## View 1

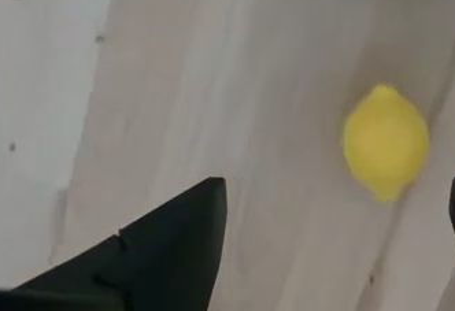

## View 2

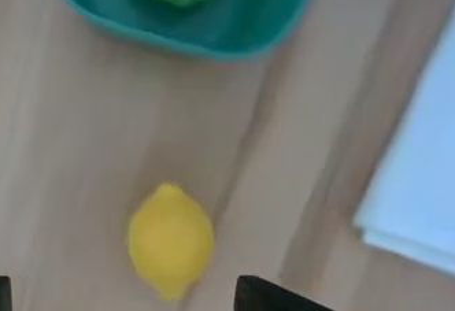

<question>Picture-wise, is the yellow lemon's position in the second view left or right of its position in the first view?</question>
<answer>left</answer>
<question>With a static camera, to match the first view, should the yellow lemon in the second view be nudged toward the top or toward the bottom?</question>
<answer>toward the top</answer>
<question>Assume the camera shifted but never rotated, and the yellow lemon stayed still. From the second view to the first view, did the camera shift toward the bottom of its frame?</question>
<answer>yes</answer>
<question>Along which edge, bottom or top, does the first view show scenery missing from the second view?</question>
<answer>bottom</answer>
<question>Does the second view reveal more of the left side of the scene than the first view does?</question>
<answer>no</answer>
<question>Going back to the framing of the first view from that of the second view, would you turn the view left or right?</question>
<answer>left</answer>
